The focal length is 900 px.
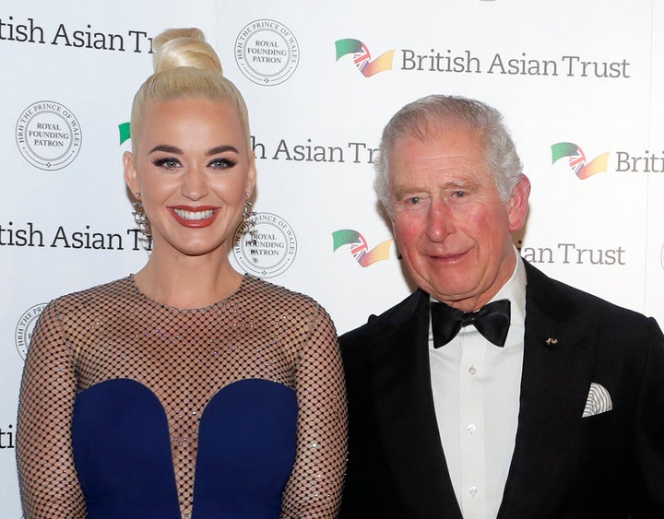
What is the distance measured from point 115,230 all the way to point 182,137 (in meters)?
0.92

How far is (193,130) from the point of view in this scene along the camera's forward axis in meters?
2.43

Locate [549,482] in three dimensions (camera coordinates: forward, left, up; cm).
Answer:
(232, -56, -58)

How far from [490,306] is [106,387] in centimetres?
107

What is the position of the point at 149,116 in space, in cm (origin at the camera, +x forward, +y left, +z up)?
(247, 50, 39)

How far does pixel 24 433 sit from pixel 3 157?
4.11 ft

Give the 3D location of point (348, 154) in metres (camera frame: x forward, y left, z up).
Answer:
(3.33, -0.06, 0.39)

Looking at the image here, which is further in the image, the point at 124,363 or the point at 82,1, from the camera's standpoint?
the point at 82,1

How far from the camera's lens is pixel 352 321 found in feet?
10.9

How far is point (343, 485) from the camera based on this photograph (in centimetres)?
246

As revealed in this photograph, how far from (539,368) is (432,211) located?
0.51 metres

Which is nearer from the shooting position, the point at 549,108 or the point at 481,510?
the point at 481,510

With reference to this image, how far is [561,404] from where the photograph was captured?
2387mm

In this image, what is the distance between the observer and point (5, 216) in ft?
10.4

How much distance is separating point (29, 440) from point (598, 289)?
83.4 inches

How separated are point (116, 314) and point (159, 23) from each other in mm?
1301

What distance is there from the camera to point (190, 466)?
2305 millimetres

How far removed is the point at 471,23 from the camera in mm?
3359

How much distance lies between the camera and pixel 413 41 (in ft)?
11.0

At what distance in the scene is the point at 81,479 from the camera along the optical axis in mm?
2299
